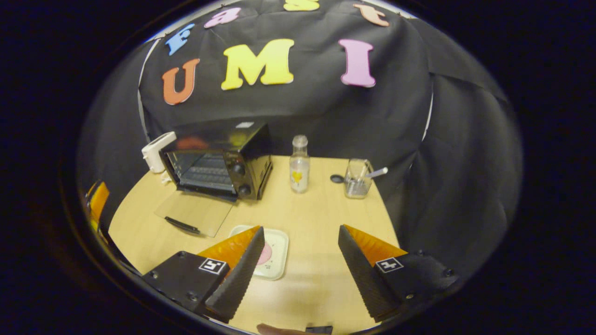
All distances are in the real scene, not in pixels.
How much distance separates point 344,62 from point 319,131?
15.92 inches

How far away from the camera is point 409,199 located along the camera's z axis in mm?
703

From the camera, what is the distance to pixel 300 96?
58.6cm

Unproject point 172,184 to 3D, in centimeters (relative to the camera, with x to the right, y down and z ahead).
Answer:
(-58.8, 7.2, 50.7)

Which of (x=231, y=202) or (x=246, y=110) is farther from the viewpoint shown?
(x=246, y=110)

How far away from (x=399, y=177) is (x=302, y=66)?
88.6 cm

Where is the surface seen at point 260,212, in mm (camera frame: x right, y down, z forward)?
(-113, 141, 419)

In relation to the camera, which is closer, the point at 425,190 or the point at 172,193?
the point at 172,193

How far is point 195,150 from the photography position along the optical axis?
33.8cm

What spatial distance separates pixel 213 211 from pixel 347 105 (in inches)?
27.96

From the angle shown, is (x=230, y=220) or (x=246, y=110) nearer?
(x=230, y=220)

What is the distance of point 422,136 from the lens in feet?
2.012

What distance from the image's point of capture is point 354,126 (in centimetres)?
65.0

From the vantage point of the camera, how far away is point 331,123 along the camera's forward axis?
0.653 m

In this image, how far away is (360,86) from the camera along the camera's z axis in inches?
20.76

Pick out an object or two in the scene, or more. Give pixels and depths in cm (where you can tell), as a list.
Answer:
- pale square plate [279,241]: 33.5 cm
- small bottle [299,164]: 42.8 cm
- clear utensil holder [357,179]
- oven [216,160]: 54.5 cm

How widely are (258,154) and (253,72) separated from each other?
1.509 ft

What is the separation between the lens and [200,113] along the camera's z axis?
2.012 ft
